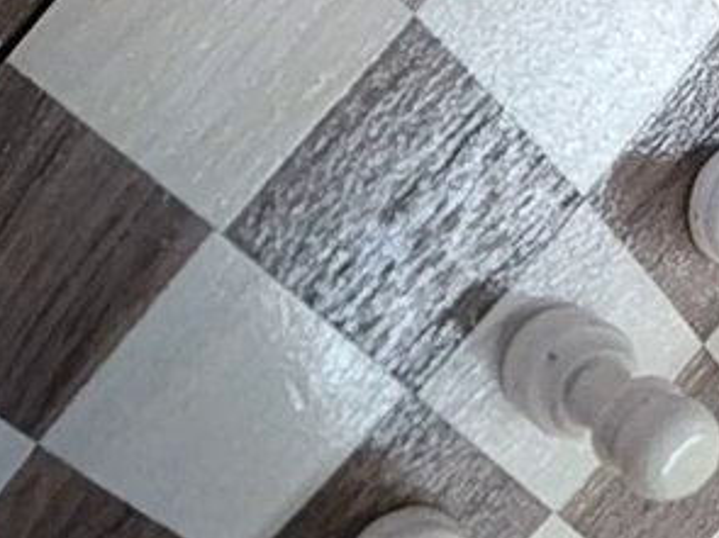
- pixel (352, 388) range from camera: 94mm
- pixel (488, 339) depth (from camera): 98mm
- farther from viewpoint pixel (35, 54) vs pixel (527, 531): pixel (527, 531)
- pixel (666, 52) distance from viewpoint: 95mm
- range to pixel (491, 232): 94mm
